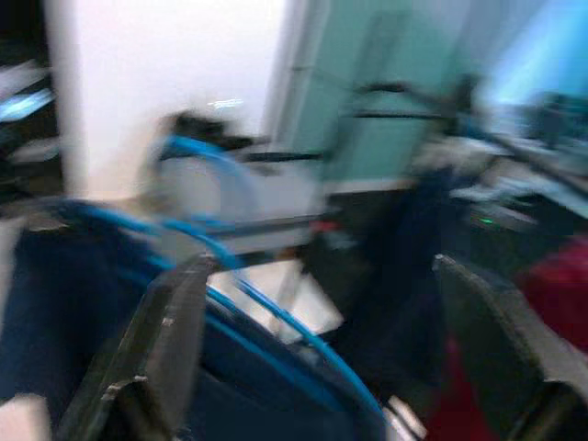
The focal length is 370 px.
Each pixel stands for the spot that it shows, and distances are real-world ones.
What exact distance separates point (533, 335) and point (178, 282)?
77mm

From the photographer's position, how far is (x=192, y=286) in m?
0.091

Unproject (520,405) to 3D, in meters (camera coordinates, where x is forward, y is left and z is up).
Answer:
(0.071, -0.043, -0.037)

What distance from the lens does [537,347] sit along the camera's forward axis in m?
0.071

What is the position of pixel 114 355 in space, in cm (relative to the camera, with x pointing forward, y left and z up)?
(7.2, 3.5, -2.7)

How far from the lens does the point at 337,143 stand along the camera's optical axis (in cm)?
68.7

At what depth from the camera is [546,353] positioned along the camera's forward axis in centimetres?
7.0

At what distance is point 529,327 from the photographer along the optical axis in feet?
0.249

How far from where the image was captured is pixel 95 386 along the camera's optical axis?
2.65 inches

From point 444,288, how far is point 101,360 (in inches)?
3.45

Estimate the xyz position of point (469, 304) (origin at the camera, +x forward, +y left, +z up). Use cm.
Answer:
(9.0, -4.3, -2.2)

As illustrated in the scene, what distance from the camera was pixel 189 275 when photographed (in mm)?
92

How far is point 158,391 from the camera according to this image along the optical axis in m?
0.069

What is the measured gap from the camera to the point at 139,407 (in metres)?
0.067
